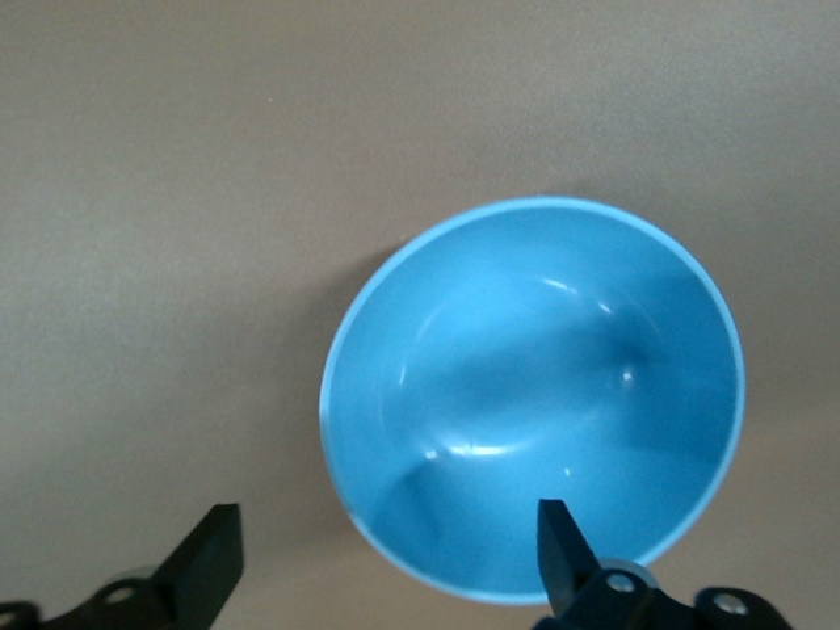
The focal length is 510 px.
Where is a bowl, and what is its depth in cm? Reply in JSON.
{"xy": [544, 348], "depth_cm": 19.9}
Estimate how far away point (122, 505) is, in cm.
21.2
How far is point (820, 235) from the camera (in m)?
0.205
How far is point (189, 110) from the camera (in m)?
0.184
